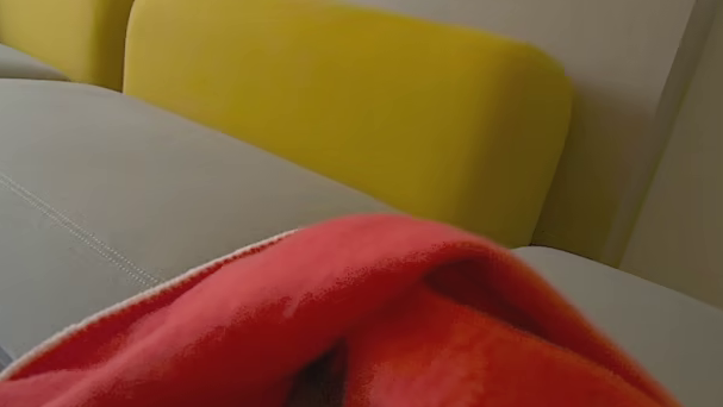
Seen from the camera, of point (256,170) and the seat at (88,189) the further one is point (256,170).
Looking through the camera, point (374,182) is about 41.6 inches away.
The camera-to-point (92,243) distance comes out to 25.4 inches.
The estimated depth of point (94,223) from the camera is 26.7 inches.
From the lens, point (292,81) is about 45.5 inches away.
